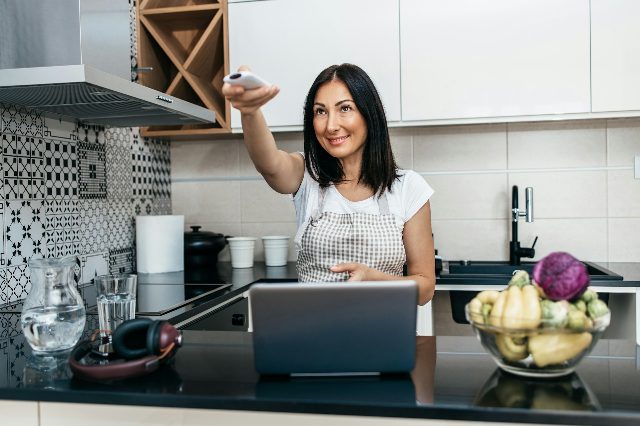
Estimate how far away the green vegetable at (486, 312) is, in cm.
75.5
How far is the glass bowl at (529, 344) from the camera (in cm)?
72.5
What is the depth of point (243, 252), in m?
2.484
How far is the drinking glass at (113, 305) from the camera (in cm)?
108.0
